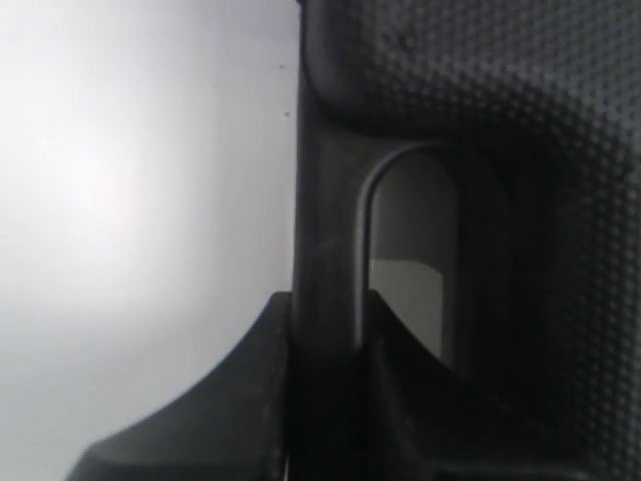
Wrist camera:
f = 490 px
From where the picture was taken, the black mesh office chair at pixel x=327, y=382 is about 101mm away.
